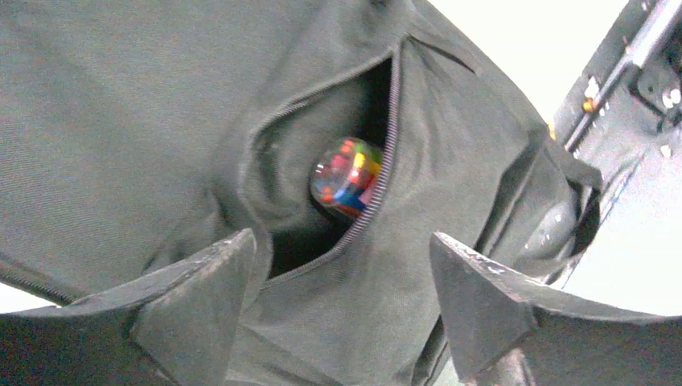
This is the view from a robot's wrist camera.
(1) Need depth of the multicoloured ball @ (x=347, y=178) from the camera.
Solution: 19 cm.
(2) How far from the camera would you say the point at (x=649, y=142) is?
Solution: 35 cm.
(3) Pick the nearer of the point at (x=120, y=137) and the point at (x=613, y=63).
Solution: The point at (x=120, y=137).
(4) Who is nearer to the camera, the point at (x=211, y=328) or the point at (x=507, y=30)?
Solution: The point at (x=211, y=328).
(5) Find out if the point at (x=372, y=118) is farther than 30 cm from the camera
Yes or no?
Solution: No.
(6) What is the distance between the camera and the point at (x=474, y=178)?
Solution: 22 cm.
